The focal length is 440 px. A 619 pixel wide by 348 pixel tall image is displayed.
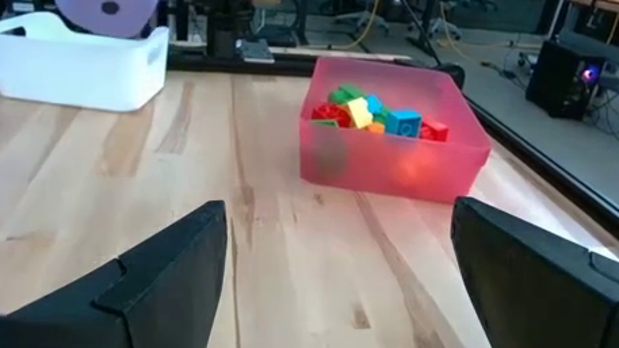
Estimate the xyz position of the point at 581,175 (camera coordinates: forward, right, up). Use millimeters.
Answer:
(2285, 1411, -6)

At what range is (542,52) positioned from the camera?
3.19 m

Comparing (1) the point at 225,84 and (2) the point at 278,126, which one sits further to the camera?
(1) the point at 225,84

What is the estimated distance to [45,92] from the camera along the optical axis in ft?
1.74

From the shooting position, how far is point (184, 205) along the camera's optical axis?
15.48 inches

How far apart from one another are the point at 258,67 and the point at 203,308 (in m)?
0.67

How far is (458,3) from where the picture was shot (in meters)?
4.54

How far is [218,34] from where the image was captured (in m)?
0.69

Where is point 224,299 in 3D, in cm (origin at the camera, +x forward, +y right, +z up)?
(30.9, -5.9, -8.7)

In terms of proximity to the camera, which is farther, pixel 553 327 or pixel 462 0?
pixel 462 0

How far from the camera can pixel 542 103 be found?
318.6 cm

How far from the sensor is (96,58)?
1.643 feet

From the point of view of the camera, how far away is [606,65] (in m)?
2.96

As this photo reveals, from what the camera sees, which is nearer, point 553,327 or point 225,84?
point 553,327

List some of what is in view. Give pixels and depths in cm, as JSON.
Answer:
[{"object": "white bin", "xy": [80, 61], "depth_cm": 50.3}]

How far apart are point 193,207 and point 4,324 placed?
360mm

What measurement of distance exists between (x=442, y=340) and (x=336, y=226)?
0.423ft

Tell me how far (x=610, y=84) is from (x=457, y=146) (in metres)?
3.25
